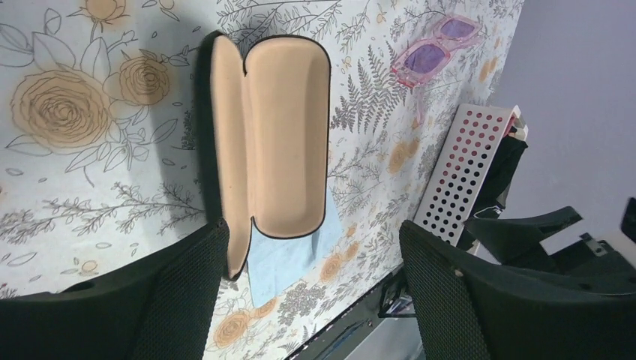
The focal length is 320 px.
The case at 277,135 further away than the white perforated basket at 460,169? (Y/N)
N
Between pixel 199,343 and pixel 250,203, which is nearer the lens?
Pixel 199,343, I think.
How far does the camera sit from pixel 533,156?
70.1 centimetres or so.
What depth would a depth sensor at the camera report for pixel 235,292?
The depth is 29.6 centimetres.
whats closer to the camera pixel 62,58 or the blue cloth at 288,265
Closer: pixel 62,58
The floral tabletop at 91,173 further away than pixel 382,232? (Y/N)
N
